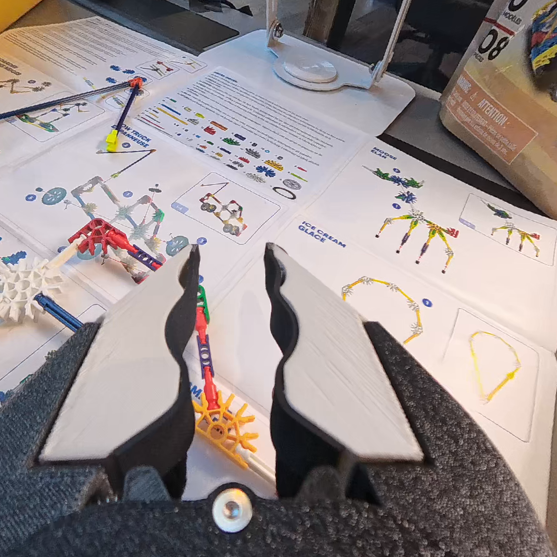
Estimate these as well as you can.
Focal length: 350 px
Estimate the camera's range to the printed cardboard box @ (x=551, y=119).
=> 31.9 cm
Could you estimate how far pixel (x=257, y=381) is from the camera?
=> 18.4 cm
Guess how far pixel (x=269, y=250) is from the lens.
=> 13.8 cm
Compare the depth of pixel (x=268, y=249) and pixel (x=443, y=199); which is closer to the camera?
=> pixel (x=268, y=249)
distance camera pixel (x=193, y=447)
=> 15.8 cm
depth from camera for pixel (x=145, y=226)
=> 23.2 cm
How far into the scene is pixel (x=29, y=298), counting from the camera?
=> 17.5 cm
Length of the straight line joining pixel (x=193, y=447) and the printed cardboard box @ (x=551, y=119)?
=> 36.9 cm
